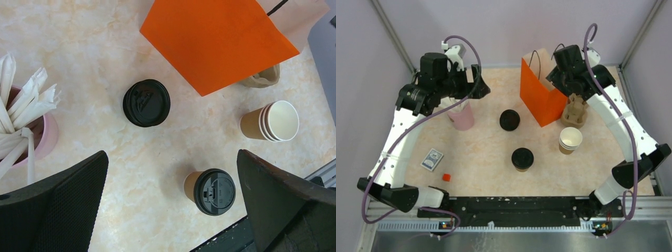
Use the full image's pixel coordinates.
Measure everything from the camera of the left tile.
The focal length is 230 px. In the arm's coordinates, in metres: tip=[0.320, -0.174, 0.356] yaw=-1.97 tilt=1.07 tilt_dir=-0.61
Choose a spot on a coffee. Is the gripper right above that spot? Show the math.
Coffee: pixel (210, 190)
Spot straight below the gripper: (112, 159)
Offset right in the picture ≈ 0.173 m
Offset up in the picture ≈ -0.057 m
Picture right, in the arm's axes = (cos(yaw), sin(yaw)) = (cos(-1.97), sin(-1.97)) = (-0.389, -0.921)
Picture up, in the arm's axes = (-sin(yaw), cos(yaw)) = (0.921, -0.389)
Move = offset right × picture right + offset up × picture up = 0.173 × (-0.389, -0.921) + (-0.057) × (0.921, -0.389) = (-0.120, -0.137) m
Goal = tip + move = (0.320, -0.174) + (-0.120, -0.137) = (0.200, -0.311) m
Distance to move = √((-0.120)² + (-0.137)²) = 0.182 m
Lined up (within 0.02 m)? 0.182 ≥ 0.02, so no
